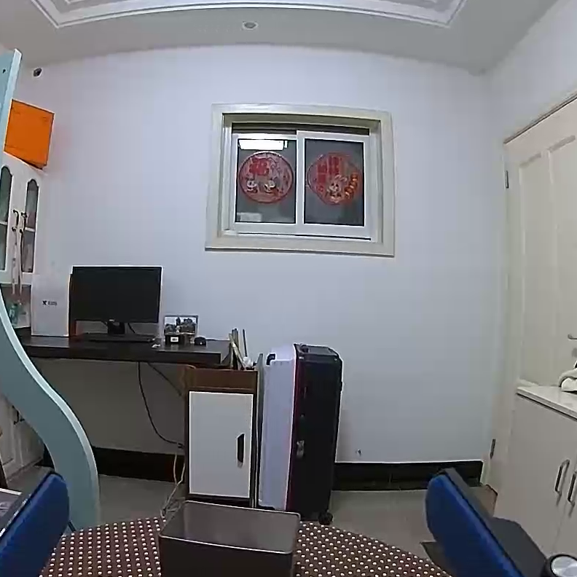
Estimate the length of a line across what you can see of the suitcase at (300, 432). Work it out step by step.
Physical size ~ 32.8 cm
Edges: (261, 429), (337, 435)
Size in the image = sqrt((337 - 261)**2 + (435 - 429)**2) = 76 px
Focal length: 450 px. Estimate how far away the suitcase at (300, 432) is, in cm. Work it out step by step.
Depth = focal length * physical size / size in the image = 450 * 32.8 / 76 = 194.2 cm
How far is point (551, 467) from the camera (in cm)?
104.8
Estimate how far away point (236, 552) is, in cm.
41.7
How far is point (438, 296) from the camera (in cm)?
232.5
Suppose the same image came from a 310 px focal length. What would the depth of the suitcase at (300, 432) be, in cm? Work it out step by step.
Depth = focal length * physical size / size in the image = 310 * 32.8 / 76 = 133.8 cm
